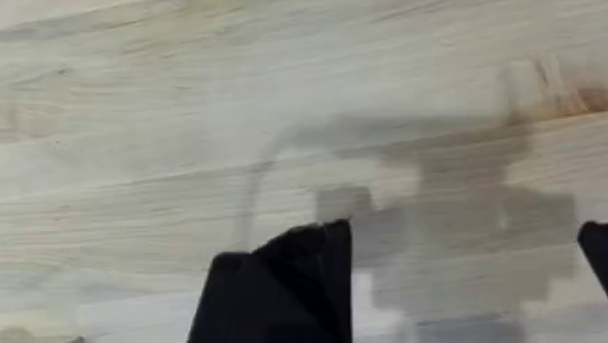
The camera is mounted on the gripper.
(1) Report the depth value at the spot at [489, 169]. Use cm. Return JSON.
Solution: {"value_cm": 36.3}
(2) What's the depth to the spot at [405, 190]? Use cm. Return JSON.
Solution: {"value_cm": 37.5}
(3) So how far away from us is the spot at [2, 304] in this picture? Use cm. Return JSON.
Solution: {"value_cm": 43.9}
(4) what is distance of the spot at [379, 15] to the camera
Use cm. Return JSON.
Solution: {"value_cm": 37.9}
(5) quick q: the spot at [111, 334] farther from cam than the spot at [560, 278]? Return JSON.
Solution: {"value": true}
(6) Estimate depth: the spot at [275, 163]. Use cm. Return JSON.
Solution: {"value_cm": 39.4}
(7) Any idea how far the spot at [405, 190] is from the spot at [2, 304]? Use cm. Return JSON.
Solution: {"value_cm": 34.7}
